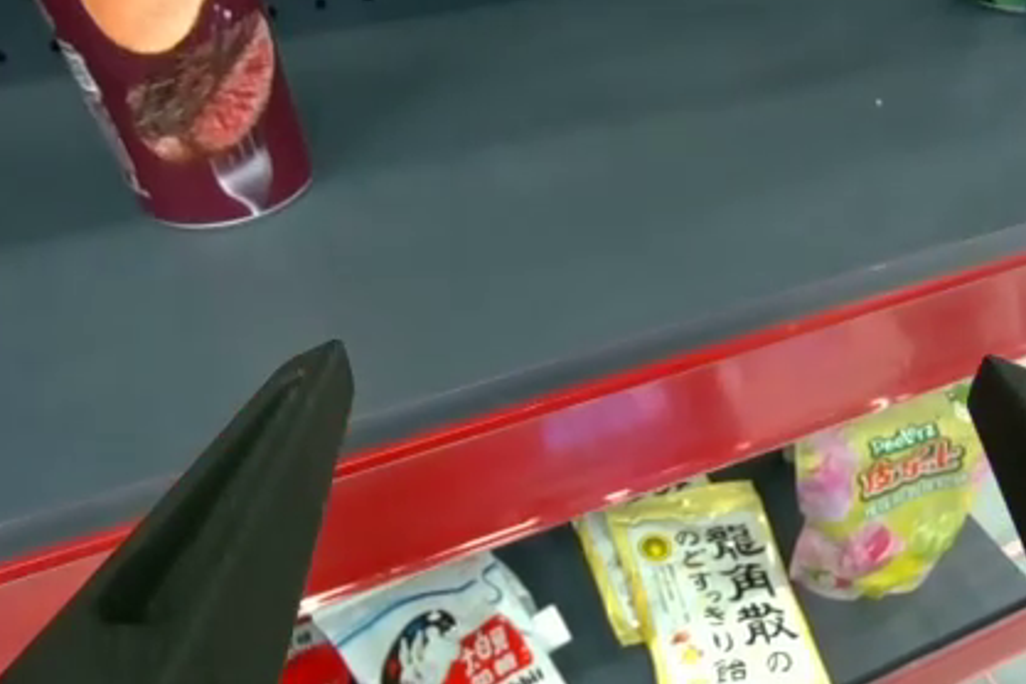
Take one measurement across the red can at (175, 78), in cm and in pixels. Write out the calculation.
Actual size ≈ 6.7 cm
Opposite edges: (88, 105), (277, 48)
Size in pixels = √((277 − 88)² + (105 − 48)²) = 197 px
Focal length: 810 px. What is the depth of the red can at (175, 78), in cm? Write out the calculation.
Depth = focal length × actual size / size in pixels = 810 × 6.7 / 197 = 27.5 cm
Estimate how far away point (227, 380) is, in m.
0.237
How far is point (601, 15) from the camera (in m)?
0.437
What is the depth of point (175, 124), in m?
0.265
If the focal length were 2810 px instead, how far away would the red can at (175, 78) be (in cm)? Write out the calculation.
Depth = focal length × actual size / size in pixels = 2810 × 6.7 / 197 = 95.6 cm
